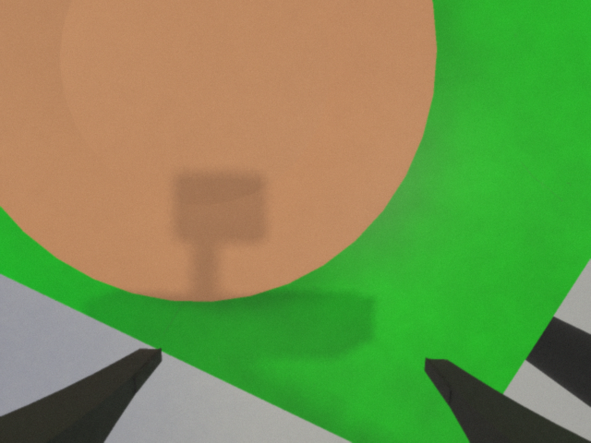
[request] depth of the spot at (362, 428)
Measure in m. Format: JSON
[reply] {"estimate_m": 0.19}
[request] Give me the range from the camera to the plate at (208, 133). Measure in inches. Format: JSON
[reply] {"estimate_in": 7}
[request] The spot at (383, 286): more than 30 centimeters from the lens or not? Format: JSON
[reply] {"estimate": false}
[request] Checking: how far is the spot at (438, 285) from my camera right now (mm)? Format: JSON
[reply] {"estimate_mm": 184}
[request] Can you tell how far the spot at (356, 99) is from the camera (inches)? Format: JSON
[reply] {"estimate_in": 6}
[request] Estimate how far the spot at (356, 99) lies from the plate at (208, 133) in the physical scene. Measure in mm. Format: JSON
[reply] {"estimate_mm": 87}
